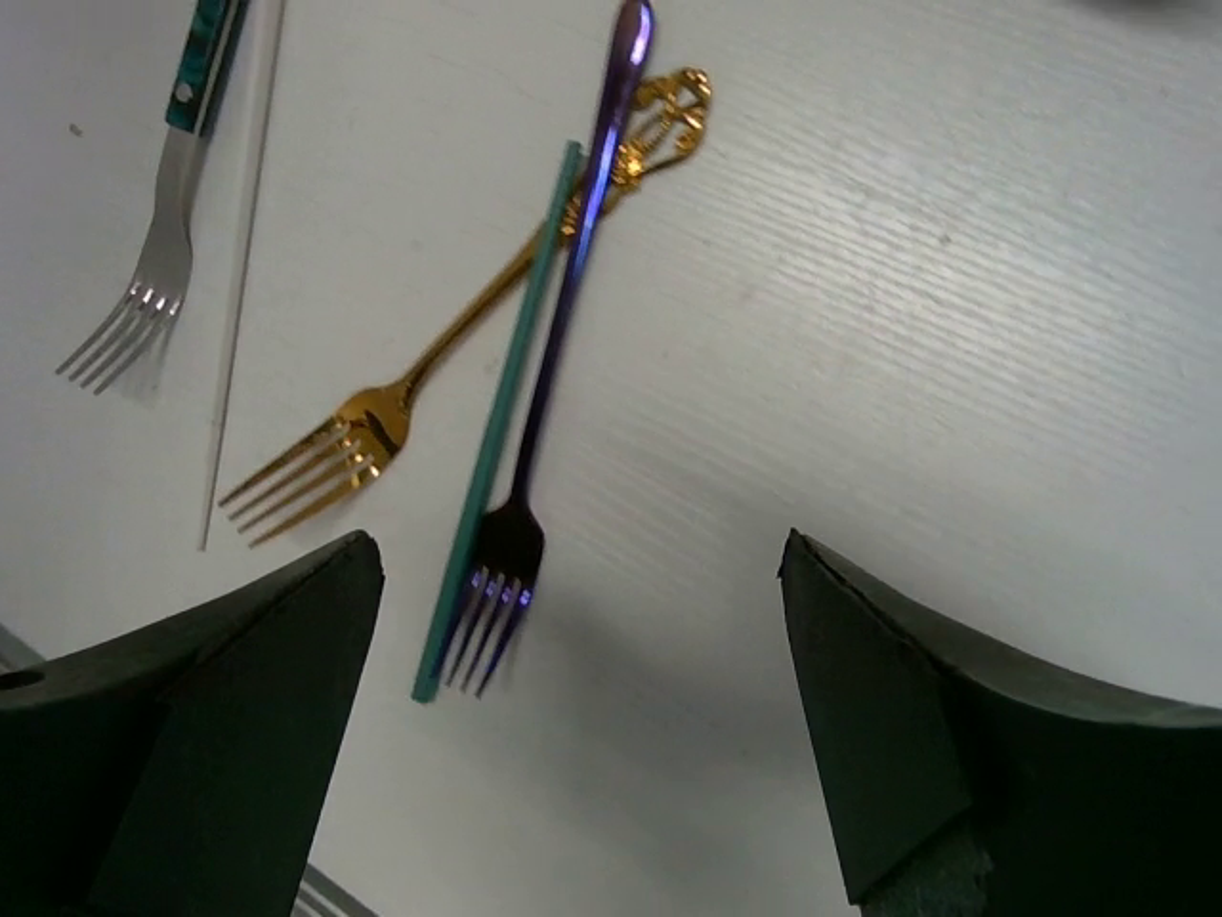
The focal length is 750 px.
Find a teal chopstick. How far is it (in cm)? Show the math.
Pixel: (426, 686)
Edges: (421, 702), (574, 142)
Size in the image = sqrt((574 - 421)^2 + (702 - 142)^2) = 581 px
True size: about 19.1 cm
Depth = focal length * true size / size in the image = 750 * 19.1 / 581 = 24.7 cm
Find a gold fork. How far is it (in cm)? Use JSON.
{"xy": [346, 453], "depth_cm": 26.0}
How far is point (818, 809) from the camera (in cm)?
22.5
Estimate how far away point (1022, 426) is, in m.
0.200
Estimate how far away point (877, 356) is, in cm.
20.9
